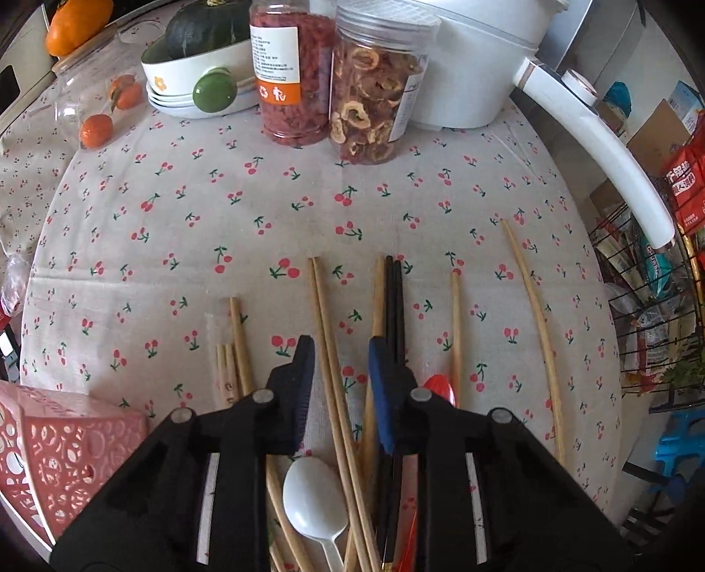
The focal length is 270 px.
The camera's distance to pixel (429, 51) comes out to one hundred twenty-six millimetres.
Of the two, pixel (505, 160) and pixel (181, 368), the farther is pixel (505, 160).
The distance from the camera to pixel (449, 288) is one hundred sixty-three millimetres.
